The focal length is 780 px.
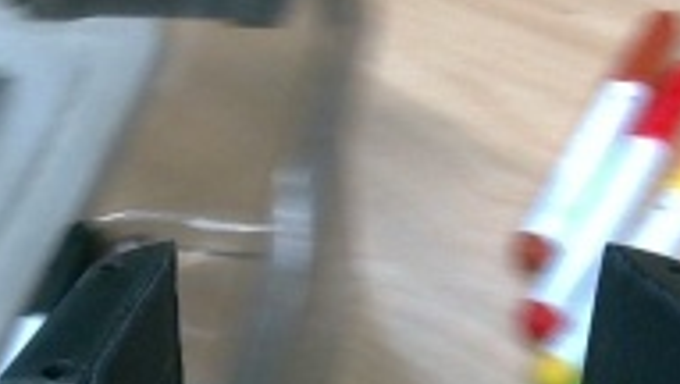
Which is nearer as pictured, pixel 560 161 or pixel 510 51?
pixel 560 161

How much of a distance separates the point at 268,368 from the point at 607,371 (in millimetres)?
74

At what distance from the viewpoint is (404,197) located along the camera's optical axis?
0.32m

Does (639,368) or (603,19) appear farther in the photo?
(603,19)

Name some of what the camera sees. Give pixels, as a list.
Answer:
- clear grey plastic box (90,197)

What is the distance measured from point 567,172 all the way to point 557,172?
0.058 feet

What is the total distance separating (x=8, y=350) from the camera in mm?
298

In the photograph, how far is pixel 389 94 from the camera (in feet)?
1.17

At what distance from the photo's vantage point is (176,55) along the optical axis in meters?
0.39

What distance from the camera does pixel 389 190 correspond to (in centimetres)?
32.4

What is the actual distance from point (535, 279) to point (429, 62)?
0.402 feet

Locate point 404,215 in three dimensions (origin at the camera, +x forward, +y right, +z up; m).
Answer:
(0.316, 0.026, -0.010)

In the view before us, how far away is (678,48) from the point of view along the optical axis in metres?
0.34

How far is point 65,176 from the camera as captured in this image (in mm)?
354

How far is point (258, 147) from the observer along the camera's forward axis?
0.35 m

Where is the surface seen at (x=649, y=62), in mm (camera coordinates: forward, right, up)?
(323, 125, 52)

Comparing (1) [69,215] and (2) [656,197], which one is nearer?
(2) [656,197]

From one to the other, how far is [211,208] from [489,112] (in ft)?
0.41
